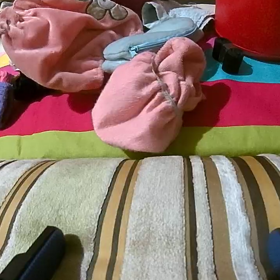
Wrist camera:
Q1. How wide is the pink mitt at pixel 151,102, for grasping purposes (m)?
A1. 0.068

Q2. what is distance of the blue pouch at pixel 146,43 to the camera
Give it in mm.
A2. 209

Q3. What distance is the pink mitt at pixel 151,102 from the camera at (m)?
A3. 0.181

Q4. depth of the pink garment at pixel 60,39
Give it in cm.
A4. 20.7

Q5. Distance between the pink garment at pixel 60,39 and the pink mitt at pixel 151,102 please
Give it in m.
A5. 0.126

